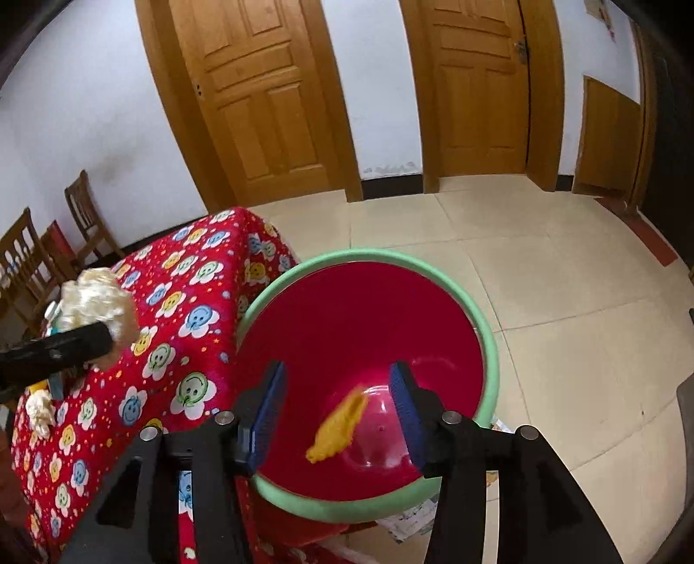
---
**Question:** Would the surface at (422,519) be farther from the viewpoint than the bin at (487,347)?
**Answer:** Yes

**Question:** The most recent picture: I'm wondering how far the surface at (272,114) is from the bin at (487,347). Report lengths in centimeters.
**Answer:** 163 cm

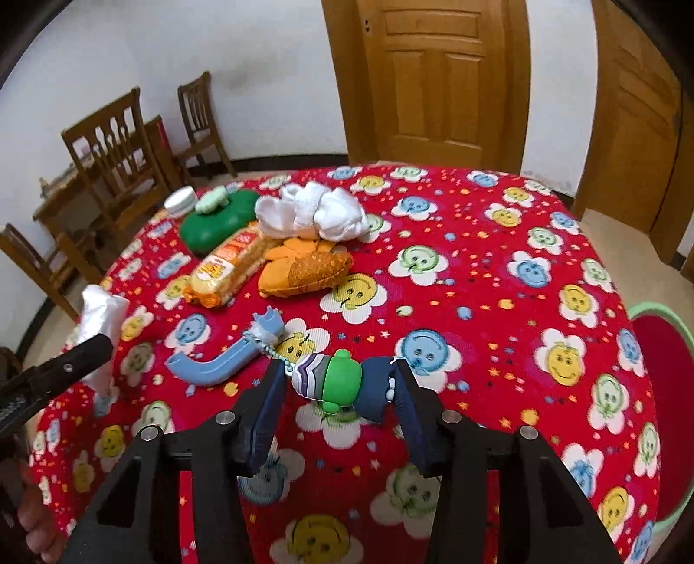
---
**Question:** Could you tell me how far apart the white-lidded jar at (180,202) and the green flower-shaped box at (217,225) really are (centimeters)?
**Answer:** 8 cm

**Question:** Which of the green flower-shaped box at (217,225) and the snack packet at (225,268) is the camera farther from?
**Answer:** The green flower-shaped box

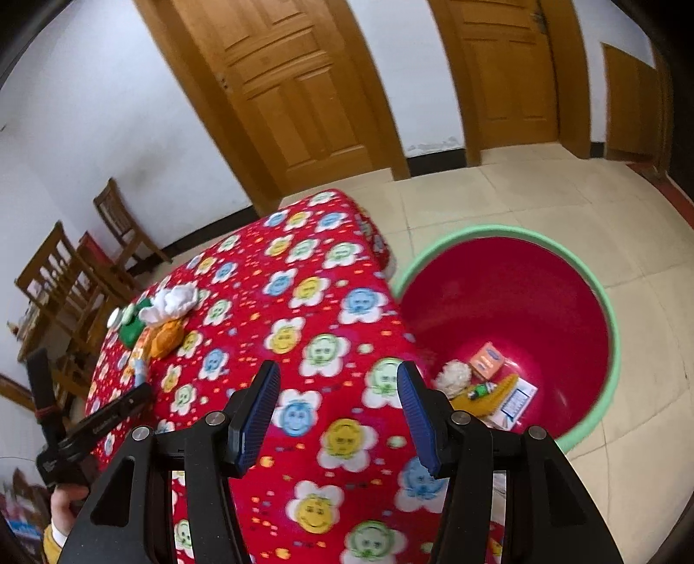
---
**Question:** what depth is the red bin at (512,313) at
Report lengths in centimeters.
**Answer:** 32 cm

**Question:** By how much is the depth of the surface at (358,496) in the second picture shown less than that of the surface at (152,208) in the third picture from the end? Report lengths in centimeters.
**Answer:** 137 cm

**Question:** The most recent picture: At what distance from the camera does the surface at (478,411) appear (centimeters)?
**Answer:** 33 cm

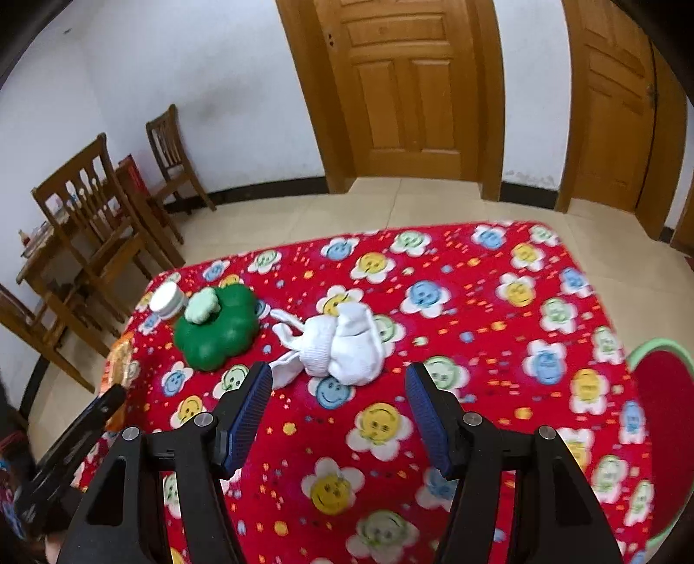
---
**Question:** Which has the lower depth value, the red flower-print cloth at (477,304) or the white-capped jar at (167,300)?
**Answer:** The red flower-print cloth

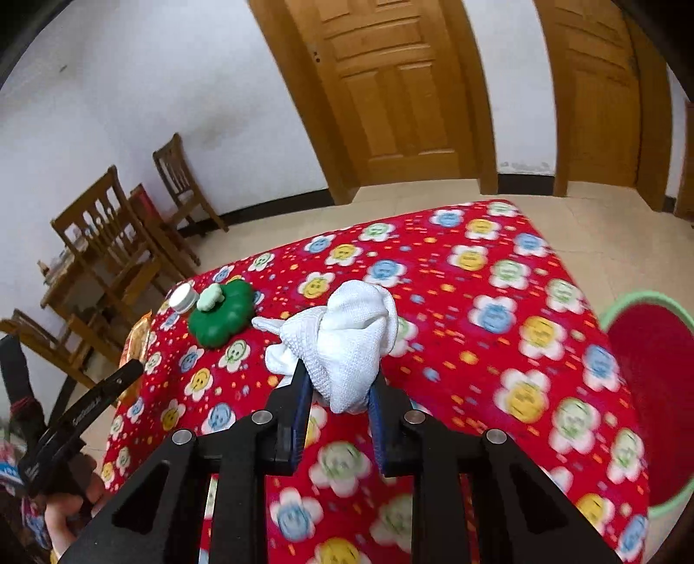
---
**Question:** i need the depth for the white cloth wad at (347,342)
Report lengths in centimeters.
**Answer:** 11 cm

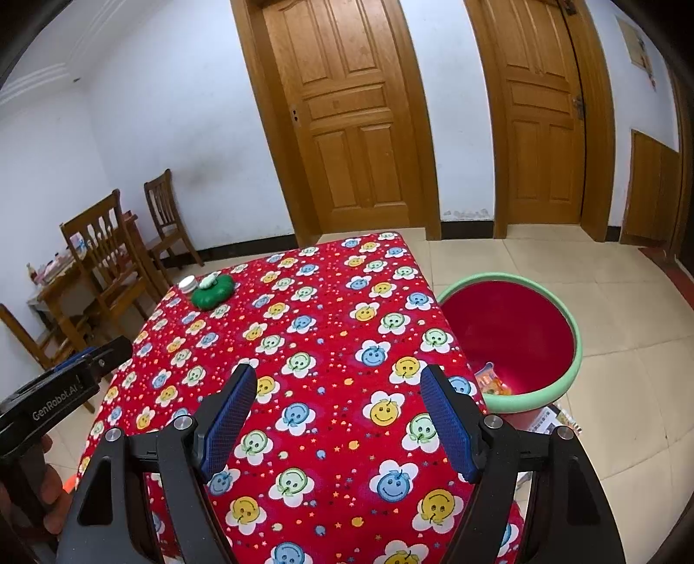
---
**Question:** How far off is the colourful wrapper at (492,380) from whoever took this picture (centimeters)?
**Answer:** 46 cm

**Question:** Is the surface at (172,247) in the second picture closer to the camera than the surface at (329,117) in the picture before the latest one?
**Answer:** Yes

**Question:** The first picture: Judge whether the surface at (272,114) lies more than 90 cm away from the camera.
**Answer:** Yes

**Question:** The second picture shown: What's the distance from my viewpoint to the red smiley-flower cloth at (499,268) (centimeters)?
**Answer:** 17 cm

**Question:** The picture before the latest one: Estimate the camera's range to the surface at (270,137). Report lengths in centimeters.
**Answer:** 135 cm

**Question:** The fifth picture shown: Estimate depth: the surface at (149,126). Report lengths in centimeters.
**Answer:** 136 cm

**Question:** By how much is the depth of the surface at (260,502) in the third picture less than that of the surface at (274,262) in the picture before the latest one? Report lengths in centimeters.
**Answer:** 20 cm

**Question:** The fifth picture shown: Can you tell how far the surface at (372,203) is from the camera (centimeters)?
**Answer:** 150 cm

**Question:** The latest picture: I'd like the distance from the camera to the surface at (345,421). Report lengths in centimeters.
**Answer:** 23 cm

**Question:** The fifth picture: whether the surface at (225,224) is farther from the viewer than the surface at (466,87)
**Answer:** Yes

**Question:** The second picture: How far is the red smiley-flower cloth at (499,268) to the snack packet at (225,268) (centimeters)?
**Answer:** 20 cm

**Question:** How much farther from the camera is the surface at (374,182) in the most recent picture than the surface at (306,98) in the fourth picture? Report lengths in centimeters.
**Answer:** 58 cm

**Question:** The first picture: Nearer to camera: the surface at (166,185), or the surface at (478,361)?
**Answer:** The surface at (478,361)

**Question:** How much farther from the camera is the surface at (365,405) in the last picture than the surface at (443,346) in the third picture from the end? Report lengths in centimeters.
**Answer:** 6 cm

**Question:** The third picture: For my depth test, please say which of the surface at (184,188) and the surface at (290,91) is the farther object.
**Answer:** The surface at (184,188)

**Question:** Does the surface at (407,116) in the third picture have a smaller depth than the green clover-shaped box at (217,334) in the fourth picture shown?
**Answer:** No

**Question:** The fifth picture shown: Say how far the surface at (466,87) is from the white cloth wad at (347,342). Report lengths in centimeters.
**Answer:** 149 cm

